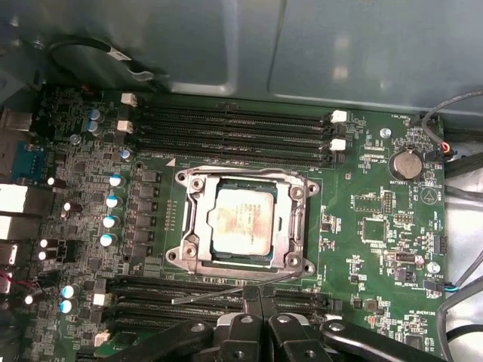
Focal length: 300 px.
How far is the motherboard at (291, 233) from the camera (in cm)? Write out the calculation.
True size ≈ 28.5 cm
Endpoints: (39, 223), (445, 240)
Apparent size = √((445 - 39)² + (240 - 223)²) = 406 px
Depth = focal length · true size / apparent size = 300 · 28.5 / 406 = 21.1 cm
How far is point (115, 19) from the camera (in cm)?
15.5
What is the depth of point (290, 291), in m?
0.201
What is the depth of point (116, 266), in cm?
20.6
